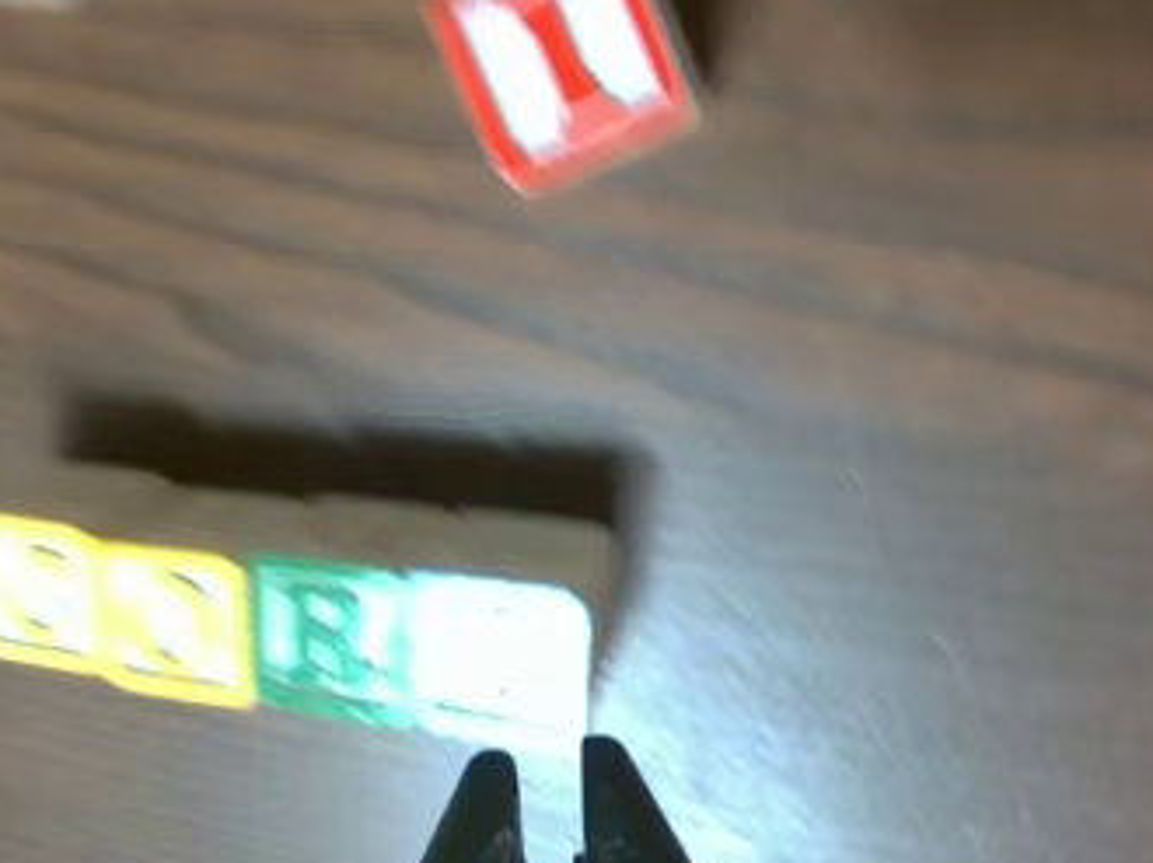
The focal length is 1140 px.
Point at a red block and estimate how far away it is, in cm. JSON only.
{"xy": [553, 29], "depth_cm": 16.0}
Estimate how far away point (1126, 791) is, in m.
0.199
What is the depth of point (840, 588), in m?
0.203
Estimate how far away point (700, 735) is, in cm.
21.8
